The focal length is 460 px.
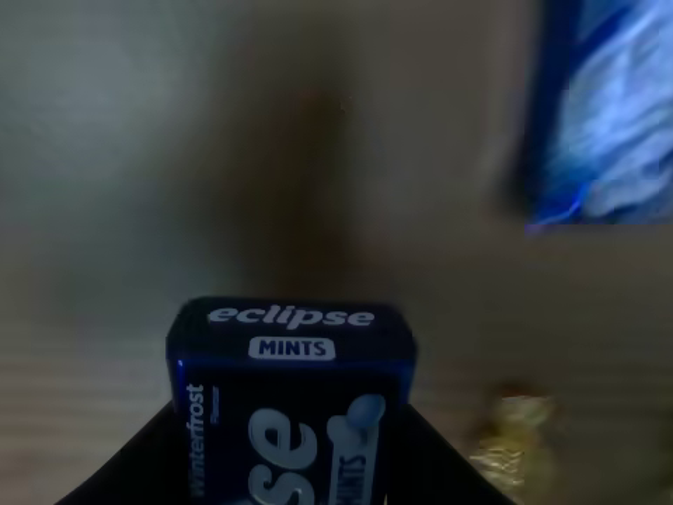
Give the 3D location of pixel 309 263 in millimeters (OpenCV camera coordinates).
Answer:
(-8, 3, 134)

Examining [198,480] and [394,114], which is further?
[394,114]

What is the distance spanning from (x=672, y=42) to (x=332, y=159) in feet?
0.302

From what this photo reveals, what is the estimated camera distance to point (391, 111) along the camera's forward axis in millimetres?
125

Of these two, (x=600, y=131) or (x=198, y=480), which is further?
(x=600, y=131)

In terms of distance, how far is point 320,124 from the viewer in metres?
0.123

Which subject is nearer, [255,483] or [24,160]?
[255,483]

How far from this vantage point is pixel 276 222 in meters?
0.129

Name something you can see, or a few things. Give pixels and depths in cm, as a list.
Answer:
- blue mint tin (290, 351): 6.4 cm

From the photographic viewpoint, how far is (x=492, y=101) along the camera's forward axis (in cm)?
12.9

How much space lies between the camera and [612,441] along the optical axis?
17.3 cm

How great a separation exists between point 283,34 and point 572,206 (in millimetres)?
95

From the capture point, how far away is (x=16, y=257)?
11.9cm

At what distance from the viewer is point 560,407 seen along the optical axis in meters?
0.164

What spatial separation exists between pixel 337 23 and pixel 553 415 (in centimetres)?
14.5

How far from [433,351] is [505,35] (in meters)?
0.093

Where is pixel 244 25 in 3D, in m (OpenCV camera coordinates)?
(-0.023, -0.056, 0.113)

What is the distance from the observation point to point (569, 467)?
6.84 inches
